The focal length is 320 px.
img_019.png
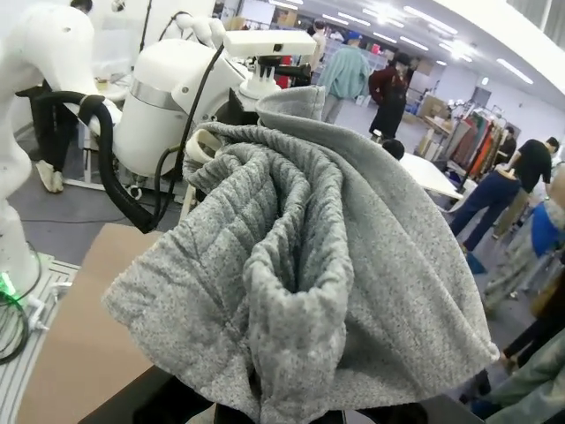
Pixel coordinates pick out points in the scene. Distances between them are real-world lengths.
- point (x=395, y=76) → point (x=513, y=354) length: 3.2 m.
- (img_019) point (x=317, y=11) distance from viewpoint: 5.2 m.
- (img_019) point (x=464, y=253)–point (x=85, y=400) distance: 3.3 m.
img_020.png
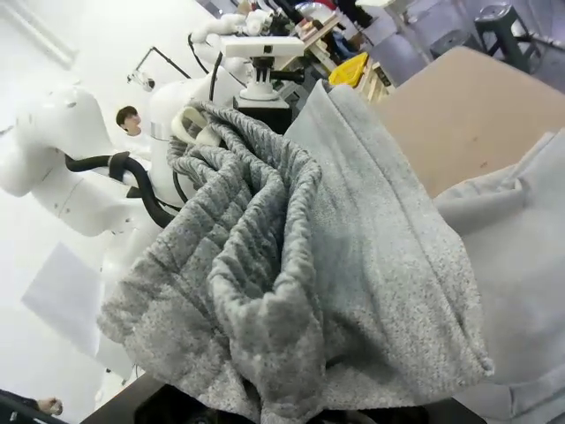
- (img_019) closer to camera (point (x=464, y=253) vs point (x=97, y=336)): Point (x=97, y=336).
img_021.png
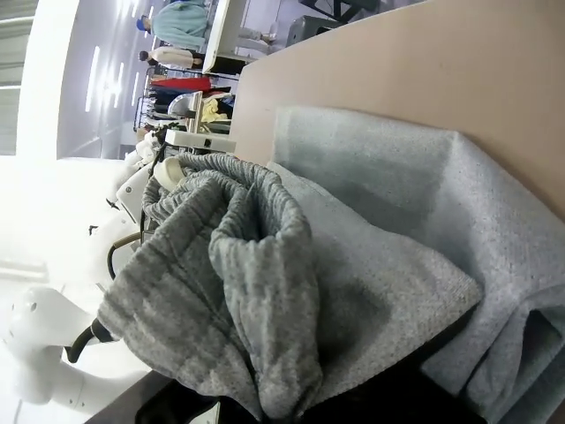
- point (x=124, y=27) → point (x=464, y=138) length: 6.6 m.
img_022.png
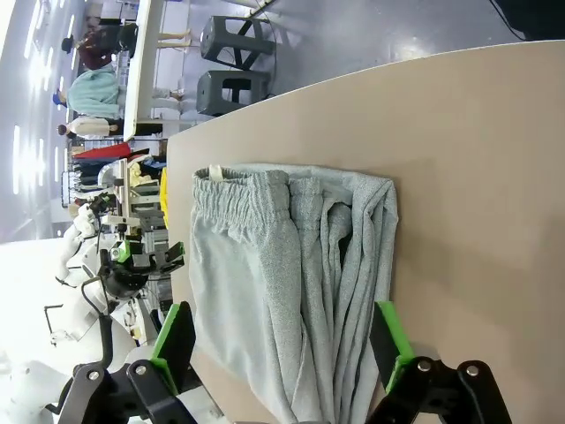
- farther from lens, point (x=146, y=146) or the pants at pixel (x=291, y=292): Point (x=146, y=146).
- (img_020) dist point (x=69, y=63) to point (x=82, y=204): 4.0 m.
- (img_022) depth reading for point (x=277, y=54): 1.9 m.
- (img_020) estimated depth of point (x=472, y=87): 0.5 m.
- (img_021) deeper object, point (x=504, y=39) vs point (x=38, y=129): Point (x=38, y=129).
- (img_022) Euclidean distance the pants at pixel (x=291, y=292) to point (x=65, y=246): 2.3 m.
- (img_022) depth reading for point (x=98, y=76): 3.0 m.
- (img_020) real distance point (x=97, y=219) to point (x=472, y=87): 0.8 m.
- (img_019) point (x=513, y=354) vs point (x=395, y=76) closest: Point (x=513, y=354).
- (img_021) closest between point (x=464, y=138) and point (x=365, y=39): Point (x=464, y=138).
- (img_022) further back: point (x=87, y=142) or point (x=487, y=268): Point (x=87, y=142).
